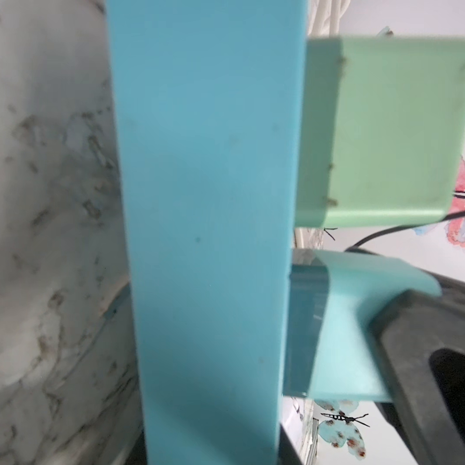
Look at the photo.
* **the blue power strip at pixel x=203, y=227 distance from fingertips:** 72 millimetres
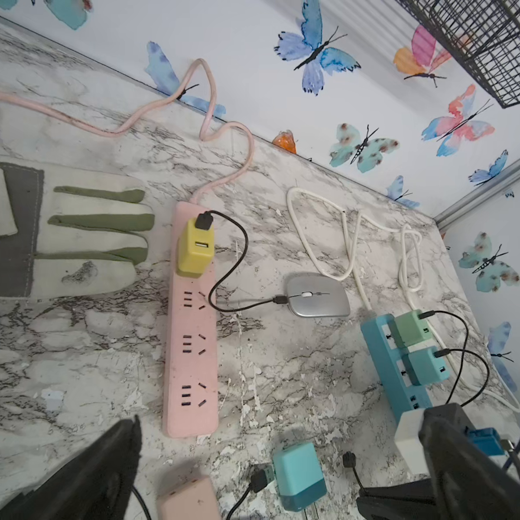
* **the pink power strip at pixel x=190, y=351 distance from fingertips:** 195 millimetres
